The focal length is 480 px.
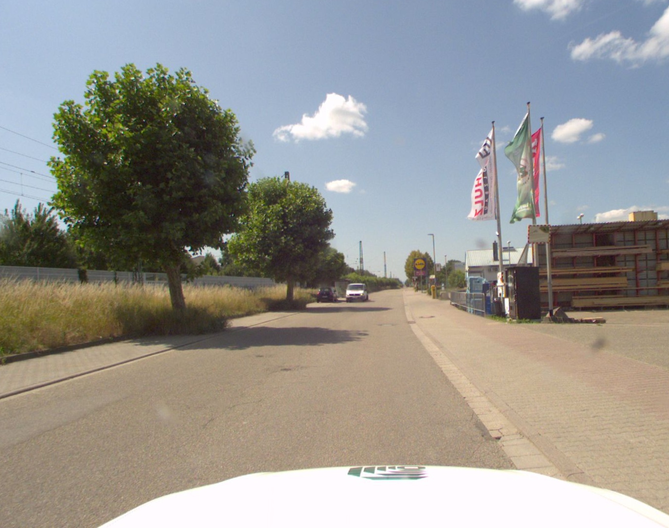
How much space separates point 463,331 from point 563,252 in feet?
67.2

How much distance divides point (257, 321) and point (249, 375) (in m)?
15.3

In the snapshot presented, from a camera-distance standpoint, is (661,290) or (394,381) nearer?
(394,381)

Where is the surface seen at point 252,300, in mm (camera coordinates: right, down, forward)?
(-5264, 2382, 31817)

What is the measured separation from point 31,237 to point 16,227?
1.27 meters

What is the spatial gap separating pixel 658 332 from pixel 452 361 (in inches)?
251

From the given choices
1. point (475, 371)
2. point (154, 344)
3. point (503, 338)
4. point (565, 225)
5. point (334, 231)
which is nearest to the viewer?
point (475, 371)

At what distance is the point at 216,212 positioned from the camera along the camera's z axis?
15.9m

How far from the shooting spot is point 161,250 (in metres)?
15.9

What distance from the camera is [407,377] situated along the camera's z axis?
7.85 metres

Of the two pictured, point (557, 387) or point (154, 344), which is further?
point (154, 344)

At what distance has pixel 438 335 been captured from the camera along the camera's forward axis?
46.8ft

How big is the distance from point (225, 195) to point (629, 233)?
28.8m

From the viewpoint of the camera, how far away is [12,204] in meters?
43.5

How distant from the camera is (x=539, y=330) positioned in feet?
43.5

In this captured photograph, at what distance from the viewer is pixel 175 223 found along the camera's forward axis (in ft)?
52.4

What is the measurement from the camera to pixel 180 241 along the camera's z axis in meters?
16.6

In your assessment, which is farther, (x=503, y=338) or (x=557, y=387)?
(x=503, y=338)

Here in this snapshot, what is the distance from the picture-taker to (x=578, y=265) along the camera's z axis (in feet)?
103

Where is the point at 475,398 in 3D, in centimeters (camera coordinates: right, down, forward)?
(191, 180, 619)

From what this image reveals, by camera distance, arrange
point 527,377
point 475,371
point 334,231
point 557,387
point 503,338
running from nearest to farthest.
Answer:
point 557,387, point 527,377, point 475,371, point 503,338, point 334,231

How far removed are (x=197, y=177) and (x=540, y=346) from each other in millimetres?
11619

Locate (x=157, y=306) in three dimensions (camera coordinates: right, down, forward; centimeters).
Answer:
(-617, 153, 1748)
